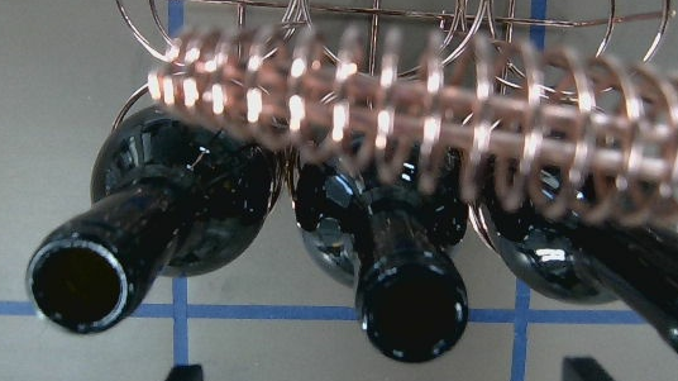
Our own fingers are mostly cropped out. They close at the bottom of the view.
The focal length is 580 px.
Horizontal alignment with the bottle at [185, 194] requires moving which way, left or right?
Left.
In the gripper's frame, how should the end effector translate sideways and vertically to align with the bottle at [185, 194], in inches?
Left 2.4 in, then up 1.7 in.
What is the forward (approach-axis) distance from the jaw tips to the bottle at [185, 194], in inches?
1.2 in.
